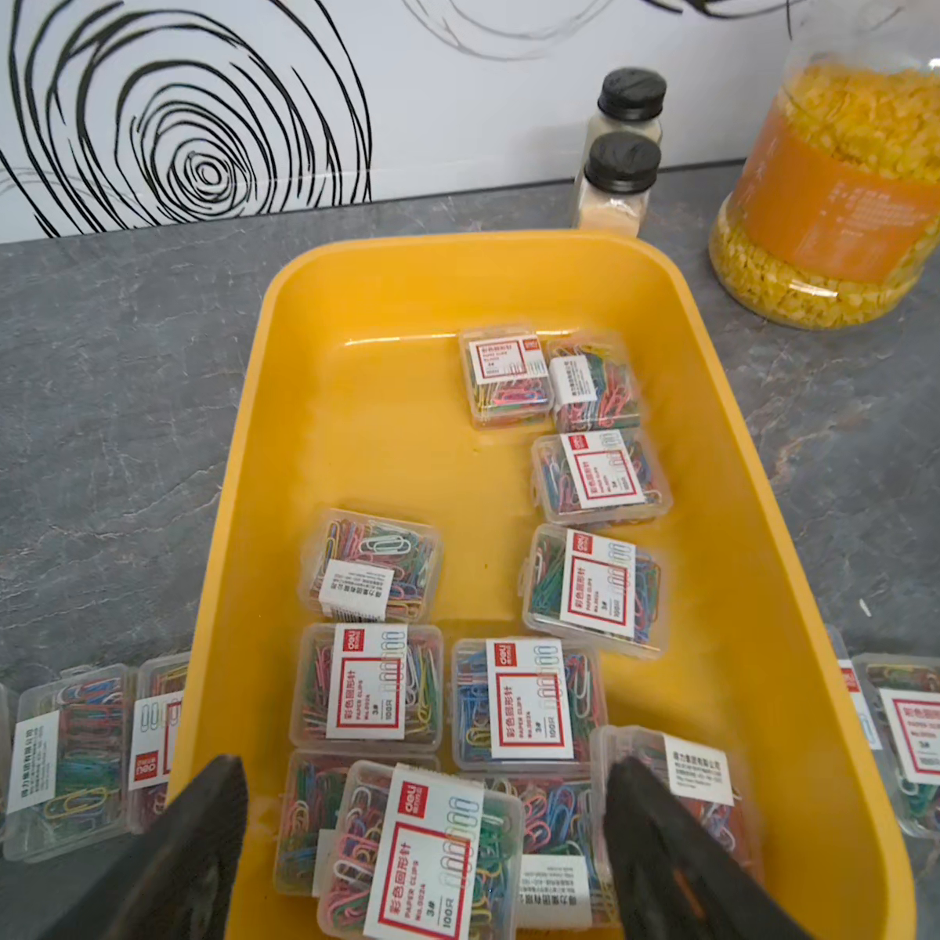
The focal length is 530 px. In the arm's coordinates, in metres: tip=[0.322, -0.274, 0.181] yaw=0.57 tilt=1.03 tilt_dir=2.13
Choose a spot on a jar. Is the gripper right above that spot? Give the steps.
Jar: at (920, 86)
Spot straight below the gripper: (425, 803)
Gap right in the picture ≈ 0.254 m
Gap up in the picture ≈ 0.293 m
Picture right, in the arm's axes = (cos(yaw), sin(yaw)) = (cos(0.57), sin(0.57)) = (0.842, 0.540)
Picture up, in the arm's axes = (-sin(yaw), cos(yaw)) = (-0.540, 0.842)
Move = gap right × picture right + gap up × picture up = 0.254 × (0.842, 0.540) + 0.293 × (-0.540, 0.842) = (0.056, 0.384) m
New position = tip + move = (0.322, -0.274) + (0.056, 0.384) = (0.378, 0.110) m
Distance to move = √(0.056² + 0.384²) = 0.388 m
Lined up (within 0.02 m)? 0.388 ≥ 0.02, so no
